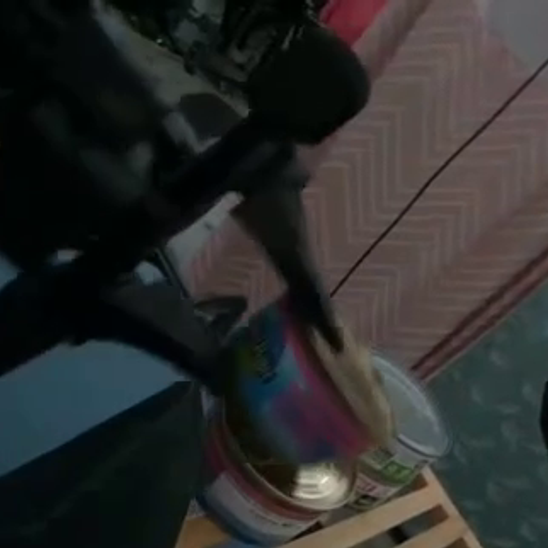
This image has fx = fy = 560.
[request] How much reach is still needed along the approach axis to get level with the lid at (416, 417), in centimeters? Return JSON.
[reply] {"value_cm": 20.5}
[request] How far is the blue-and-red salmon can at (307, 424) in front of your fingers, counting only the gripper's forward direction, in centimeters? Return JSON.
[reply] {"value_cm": 10.7}
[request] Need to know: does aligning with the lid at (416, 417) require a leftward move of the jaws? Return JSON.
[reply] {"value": false}
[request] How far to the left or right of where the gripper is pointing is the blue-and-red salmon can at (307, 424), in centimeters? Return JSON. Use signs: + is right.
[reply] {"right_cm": -1.7}
